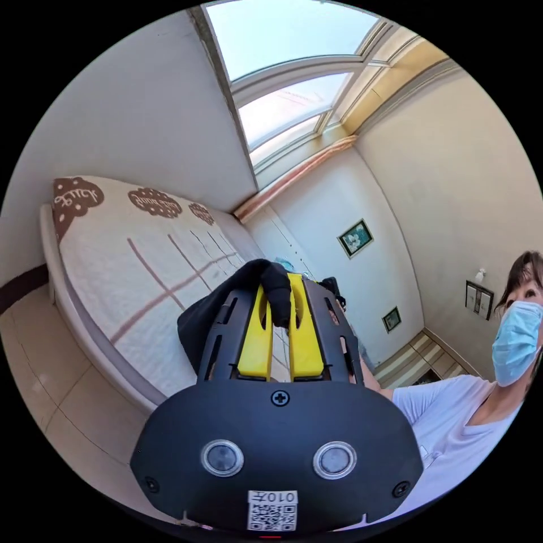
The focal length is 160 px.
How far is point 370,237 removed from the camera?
3.111 meters

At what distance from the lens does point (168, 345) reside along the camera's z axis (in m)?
0.326

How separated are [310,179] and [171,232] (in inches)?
118.37

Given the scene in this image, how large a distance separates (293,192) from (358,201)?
1.445 meters

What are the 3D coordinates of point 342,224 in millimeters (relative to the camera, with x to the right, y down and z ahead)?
(1456, -1096, 3021)

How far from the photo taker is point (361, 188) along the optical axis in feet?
9.248

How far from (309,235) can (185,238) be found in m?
2.685

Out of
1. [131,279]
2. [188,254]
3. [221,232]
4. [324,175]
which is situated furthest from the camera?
[324,175]

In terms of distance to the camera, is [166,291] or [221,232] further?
[221,232]

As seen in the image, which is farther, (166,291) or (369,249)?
(369,249)

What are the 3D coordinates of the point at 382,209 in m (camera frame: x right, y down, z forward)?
(2.542, -1.554, 2.954)

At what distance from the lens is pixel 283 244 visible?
305.0cm

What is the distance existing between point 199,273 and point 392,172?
3785 millimetres

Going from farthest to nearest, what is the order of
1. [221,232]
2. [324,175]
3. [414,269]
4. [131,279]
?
1. [414,269]
2. [324,175]
3. [221,232]
4. [131,279]

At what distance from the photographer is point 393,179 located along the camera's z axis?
7.611 feet

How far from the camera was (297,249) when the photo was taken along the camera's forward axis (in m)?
3.098

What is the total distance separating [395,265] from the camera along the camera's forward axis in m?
3.286

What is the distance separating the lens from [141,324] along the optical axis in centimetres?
29.2

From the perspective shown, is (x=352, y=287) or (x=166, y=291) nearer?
(x=166, y=291)

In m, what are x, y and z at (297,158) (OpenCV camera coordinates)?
(0.441, -2.077, 2.316)

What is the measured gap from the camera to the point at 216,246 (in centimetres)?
105.0

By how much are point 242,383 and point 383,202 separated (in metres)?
4.249

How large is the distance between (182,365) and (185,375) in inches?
1.14
